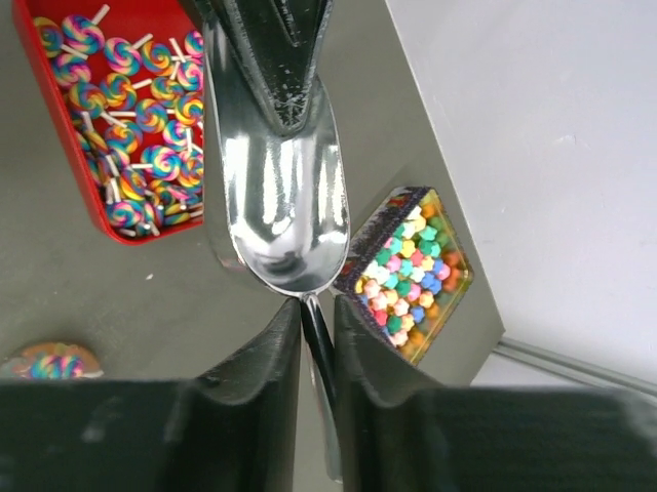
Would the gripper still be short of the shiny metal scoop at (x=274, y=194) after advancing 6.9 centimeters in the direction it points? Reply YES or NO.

NO

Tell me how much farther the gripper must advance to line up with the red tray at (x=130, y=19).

About 26 centimeters

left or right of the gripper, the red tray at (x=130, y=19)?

Left

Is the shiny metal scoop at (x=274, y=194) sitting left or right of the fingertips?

Left

